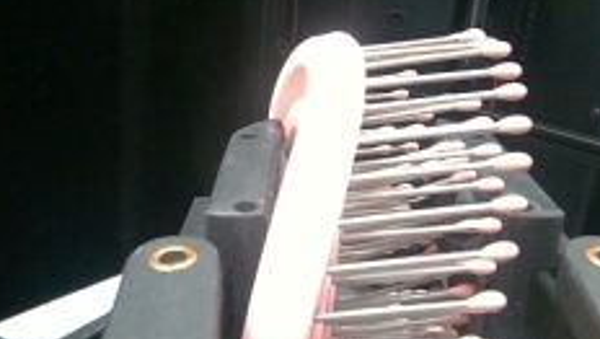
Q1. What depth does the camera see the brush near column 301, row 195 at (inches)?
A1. Maybe 3.1 inches.

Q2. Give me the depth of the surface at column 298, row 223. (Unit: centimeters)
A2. Depth: 7.6 centimeters.

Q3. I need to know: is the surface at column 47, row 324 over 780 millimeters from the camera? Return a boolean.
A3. false

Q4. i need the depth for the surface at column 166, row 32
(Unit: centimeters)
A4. Estimated at 131.1 centimeters.

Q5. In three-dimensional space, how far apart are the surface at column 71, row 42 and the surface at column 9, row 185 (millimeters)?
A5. ~325 millimeters

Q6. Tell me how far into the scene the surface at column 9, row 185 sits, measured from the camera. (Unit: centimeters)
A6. It's about 118.7 centimeters away.

